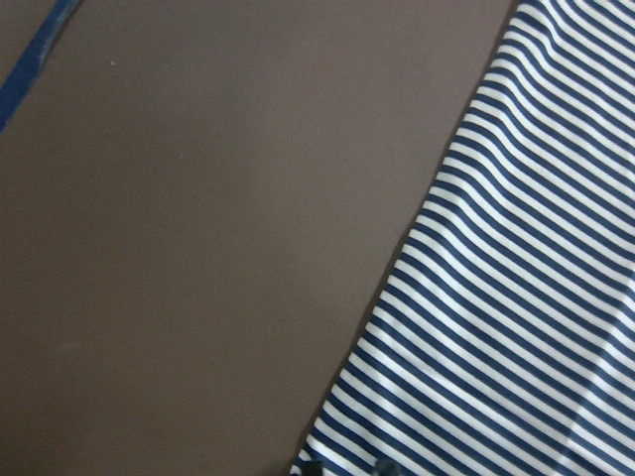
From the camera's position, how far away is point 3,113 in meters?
0.176

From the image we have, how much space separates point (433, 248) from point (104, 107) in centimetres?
13.6

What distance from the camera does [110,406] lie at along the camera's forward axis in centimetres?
16.5

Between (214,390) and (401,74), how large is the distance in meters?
0.140

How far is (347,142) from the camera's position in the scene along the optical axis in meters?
0.179

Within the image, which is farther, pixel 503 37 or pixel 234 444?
pixel 503 37

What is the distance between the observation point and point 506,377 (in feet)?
0.558

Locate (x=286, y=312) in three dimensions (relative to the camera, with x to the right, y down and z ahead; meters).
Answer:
(-0.012, 0.027, 0.171)

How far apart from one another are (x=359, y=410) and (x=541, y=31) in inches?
6.42

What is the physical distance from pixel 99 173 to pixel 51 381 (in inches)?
3.07

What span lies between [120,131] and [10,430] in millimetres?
116

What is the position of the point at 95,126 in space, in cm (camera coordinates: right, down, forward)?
(-8.5, -4.4, 17.6)

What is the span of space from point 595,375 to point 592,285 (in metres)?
0.033

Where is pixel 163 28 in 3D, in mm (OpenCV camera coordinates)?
(-61, -84, 182)

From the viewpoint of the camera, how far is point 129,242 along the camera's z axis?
0.172 m

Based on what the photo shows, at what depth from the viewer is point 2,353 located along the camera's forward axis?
0.166m

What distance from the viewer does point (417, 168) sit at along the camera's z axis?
0.179 metres

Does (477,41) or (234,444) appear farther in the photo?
(477,41)

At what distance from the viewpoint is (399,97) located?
0.595ft

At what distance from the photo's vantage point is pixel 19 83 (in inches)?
6.98

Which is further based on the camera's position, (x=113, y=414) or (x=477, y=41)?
(x=477, y=41)
